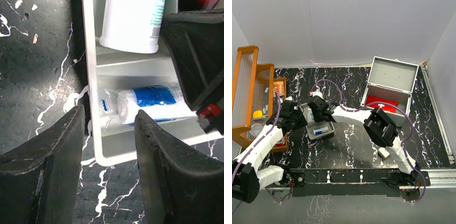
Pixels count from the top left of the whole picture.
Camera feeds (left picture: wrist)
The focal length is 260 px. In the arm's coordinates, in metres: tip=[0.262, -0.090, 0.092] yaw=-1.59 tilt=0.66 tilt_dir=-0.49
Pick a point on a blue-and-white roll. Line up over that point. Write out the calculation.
Blue-and-white roll: at (152, 101)
Spot straight below the gripper: (89, 89)
Error right in the image ≈ 0.056 m
Error up in the image ≈ -0.019 m
Image right, in the arm's axes = (cos(yaw), sin(yaw)) = (cos(-1.59), sin(-1.59)) = (-0.019, -1.000)
Image up, in the arm's axes = (-sin(yaw), cos(yaw)) = (1.000, -0.019)
Move = error right * image right + error up * image up = 0.056 * (-0.019, -1.000) + (-0.019) * (1.000, -0.019) = (-0.020, -0.056) m
Target = tip + move = (0.262, -0.090) + (-0.020, -0.056) = (0.242, -0.146) m
Distance to move = sqrt((-0.020)^2 + (-0.056)^2) = 0.059 m
Lined up to begin with (within 0.02 m)? 0.059 >= 0.02, so no
